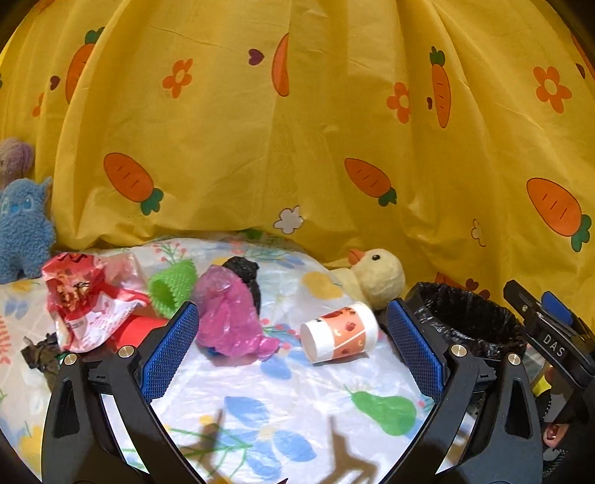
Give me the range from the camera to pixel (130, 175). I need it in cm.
37.4 centimetres.
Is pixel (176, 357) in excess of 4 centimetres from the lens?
Yes.
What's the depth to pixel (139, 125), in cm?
33.9 centimetres.
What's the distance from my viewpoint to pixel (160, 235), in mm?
441 millimetres.
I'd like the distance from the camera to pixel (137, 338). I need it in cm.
17.3 centimetres.
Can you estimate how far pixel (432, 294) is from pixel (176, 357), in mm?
434 millimetres.
